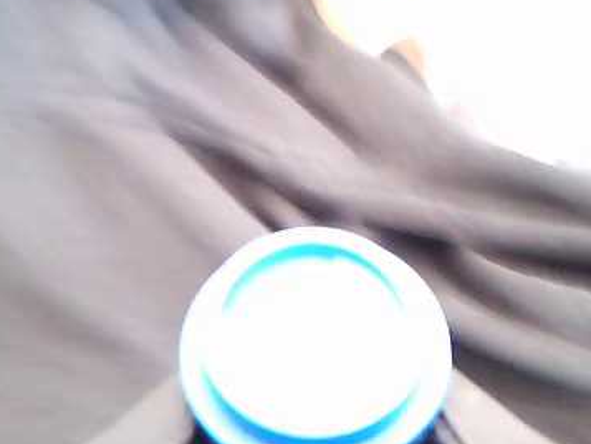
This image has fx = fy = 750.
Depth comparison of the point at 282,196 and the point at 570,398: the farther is the point at 282,196.
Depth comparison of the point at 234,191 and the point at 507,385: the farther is the point at 234,191.
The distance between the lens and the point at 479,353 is thirty-six centimetres.
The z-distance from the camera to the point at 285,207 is forty-one centimetres.
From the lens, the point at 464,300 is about thirty-eight centimetres away.
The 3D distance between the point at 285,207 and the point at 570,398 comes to seventeen centimetres.
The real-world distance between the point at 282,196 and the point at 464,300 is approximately eleven centimetres.
